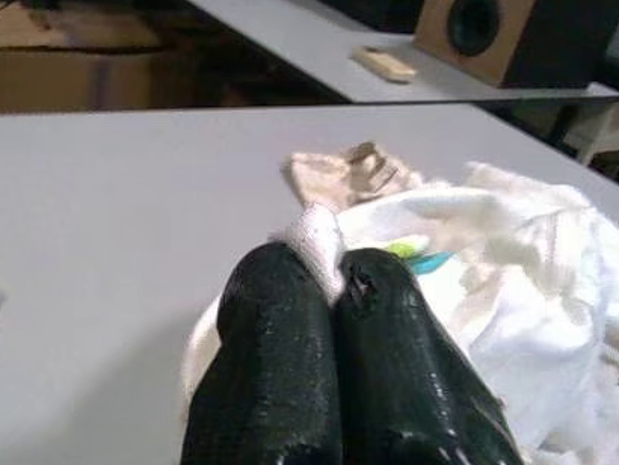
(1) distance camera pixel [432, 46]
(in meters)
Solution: 1.100 meters.
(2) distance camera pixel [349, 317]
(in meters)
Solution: 0.077 meters.
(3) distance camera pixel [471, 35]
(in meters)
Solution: 1.034 meters.
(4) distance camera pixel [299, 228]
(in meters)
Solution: 0.092 meters.
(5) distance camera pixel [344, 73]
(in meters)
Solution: 0.898 meters.
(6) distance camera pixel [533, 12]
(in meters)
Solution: 0.951 meters.
